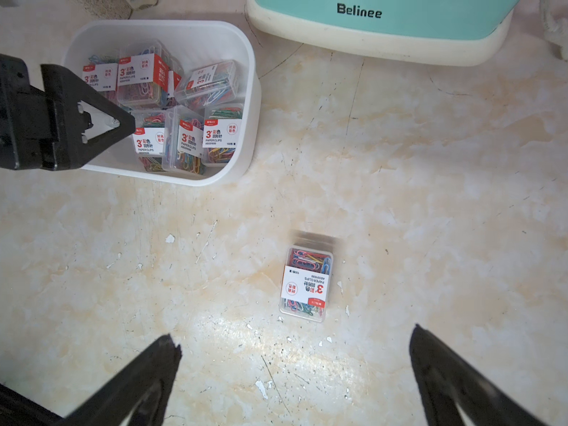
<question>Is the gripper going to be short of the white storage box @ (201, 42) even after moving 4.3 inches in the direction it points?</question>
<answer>Yep.</answer>
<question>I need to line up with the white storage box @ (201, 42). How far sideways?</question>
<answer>110 millimetres left.</answer>
